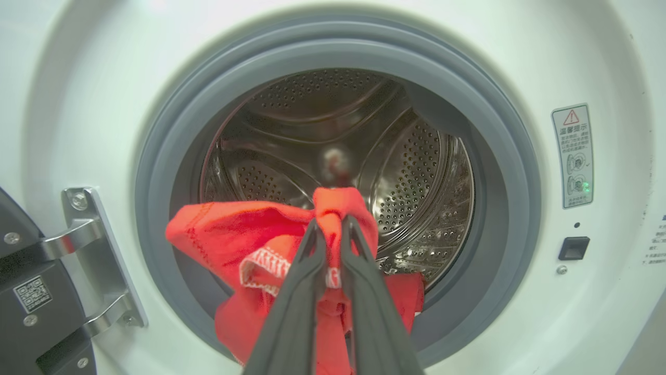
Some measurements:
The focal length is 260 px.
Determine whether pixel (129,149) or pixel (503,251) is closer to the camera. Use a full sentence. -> Between pixel (129,149) and pixel (503,251), the one more in the foreground is pixel (129,149).
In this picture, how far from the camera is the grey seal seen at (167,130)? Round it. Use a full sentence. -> The grey seal seen at (167,130) has a depth from the camera of 18 cm.
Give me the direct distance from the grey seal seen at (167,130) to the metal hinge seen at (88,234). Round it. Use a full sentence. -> The Euclidean distance from the grey seal seen at (167,130) to the metal hinge seen at (88,234) measures 11 cm.
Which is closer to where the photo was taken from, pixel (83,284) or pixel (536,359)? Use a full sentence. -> Between pixel (83,284) and pixel (536,359), the one more in the foreground is pixel (83,284).
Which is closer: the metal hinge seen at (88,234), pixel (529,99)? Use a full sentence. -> Out of the metal hinge seen at (88,234) and pixel (529,99), closest to the camera is pixel (529,99).
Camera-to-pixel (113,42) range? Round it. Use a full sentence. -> Pixel (113,42) has a depth from the camera of 16 cm.
